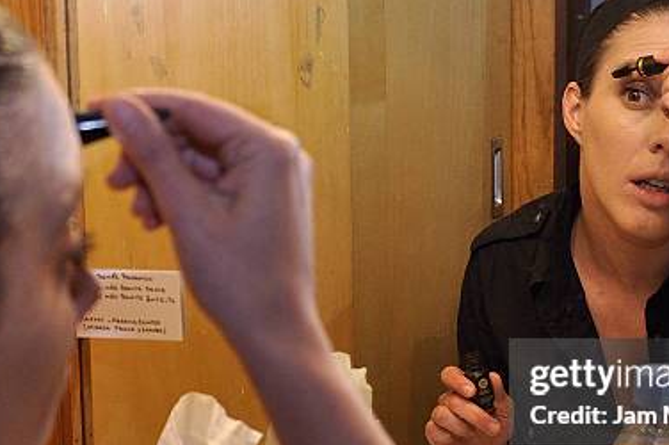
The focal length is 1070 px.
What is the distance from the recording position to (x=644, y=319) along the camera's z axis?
3.39 ft

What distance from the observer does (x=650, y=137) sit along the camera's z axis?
3.43 feet

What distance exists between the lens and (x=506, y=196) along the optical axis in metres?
1.31

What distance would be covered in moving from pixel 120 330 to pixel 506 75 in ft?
1.90

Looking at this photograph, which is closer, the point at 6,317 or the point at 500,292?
the point at 6,317

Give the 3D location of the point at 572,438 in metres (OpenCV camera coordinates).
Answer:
(0.22, 0.20, 0.99)

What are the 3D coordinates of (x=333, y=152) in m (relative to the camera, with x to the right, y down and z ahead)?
(0.00, -0.09, 1.31)

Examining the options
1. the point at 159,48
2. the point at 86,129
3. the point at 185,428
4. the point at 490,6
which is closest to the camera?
the point at 86,129

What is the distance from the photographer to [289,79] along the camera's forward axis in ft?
4.09

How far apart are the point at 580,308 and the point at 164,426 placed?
1.46ft

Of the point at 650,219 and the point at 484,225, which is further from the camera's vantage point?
the point at 484,225

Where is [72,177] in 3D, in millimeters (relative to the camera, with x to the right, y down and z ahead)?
(-114, -20, 476)

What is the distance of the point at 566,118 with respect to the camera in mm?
1216

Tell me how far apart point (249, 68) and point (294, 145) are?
72 centimetres

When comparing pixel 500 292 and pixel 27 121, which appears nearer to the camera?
pixel 27 121

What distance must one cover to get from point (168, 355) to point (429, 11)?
1.96 ft

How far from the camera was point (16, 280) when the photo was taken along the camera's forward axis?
0.44m

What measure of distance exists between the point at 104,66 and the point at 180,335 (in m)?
0.28

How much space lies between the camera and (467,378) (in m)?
1.12

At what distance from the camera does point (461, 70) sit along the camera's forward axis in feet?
4.58

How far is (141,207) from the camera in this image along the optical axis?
522 mm

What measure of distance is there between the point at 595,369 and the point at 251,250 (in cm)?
61

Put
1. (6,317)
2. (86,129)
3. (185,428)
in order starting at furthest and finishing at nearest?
1. (185,428)
2. (86,129)
3. (6,317)
